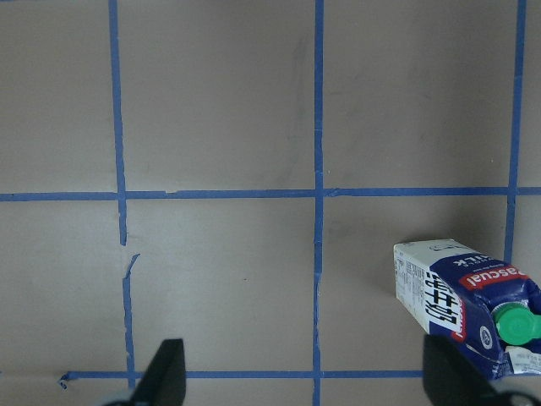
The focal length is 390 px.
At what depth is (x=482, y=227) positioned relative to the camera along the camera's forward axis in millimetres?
489

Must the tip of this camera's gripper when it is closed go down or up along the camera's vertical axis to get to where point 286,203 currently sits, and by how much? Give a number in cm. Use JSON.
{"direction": "up", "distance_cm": 5.7}

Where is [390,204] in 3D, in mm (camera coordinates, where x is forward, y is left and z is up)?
(487, -146, -1)

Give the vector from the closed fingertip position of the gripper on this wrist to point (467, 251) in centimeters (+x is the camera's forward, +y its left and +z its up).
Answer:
(23.2, -18.3, 0.9)

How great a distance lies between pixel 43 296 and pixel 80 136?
0.213 m

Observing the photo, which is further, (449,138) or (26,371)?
(26,371)

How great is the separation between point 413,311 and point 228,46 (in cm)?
37.1

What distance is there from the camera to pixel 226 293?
50.4 centimetres

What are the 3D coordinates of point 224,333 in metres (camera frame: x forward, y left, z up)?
(0.511, 0.062, -0.170)

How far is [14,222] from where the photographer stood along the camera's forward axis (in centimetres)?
49.6

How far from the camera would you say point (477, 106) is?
1.542 ft

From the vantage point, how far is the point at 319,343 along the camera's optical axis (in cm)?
51.1

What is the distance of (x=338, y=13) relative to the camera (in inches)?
18.05

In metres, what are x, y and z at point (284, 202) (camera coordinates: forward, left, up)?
(0.488, -0.015, 0.001)

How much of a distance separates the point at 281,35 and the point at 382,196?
22.7 cm

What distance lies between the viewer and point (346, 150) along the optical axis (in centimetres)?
47.9

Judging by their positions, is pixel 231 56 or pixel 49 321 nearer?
pixel 231 56

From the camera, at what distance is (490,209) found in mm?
486

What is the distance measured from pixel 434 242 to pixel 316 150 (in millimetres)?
175

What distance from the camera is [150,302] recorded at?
0.507 meters

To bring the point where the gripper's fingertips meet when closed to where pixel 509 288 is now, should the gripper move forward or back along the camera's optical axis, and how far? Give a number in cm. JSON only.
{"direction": "forward", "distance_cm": 15.6}

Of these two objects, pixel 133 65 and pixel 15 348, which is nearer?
pixel 133 65

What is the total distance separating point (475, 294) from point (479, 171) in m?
0.218

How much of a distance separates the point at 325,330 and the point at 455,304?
192 mm

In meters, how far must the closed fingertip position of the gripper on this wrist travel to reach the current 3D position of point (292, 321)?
0.360
